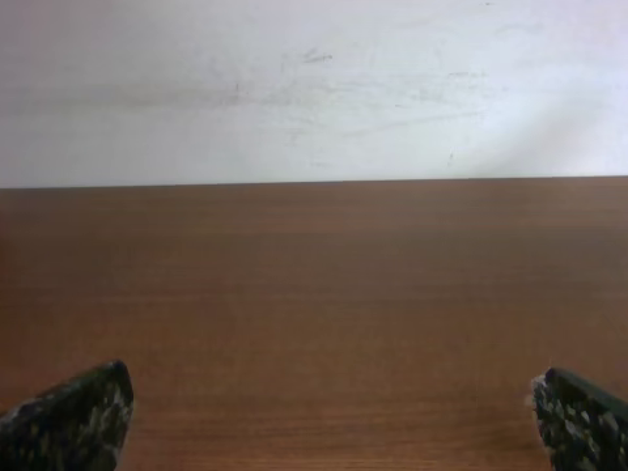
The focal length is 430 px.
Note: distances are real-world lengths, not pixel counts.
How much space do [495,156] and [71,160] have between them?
61.4 cm

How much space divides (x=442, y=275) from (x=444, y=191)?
0.199 m

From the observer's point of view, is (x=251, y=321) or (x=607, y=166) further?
(x=607, y=166)

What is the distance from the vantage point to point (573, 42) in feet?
1.657

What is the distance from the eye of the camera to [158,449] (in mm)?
274

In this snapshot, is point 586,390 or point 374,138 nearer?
point 586,390

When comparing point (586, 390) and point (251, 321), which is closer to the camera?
point (586, 390)

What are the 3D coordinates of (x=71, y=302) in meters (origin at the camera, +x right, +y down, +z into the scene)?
(-0.227, 0.063, 0.413)

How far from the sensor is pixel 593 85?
52.8cm

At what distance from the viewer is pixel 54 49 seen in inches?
22.25

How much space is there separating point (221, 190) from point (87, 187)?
0.699ft

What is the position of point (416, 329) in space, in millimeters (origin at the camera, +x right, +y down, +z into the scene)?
(86, 78, 348)

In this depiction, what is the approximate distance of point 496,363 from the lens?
310 mm

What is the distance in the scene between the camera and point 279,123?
23.22 inches

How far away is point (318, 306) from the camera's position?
0.382 meters

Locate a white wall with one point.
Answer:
[356, 79]

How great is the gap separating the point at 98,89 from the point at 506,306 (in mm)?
571

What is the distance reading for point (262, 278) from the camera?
42.7cm
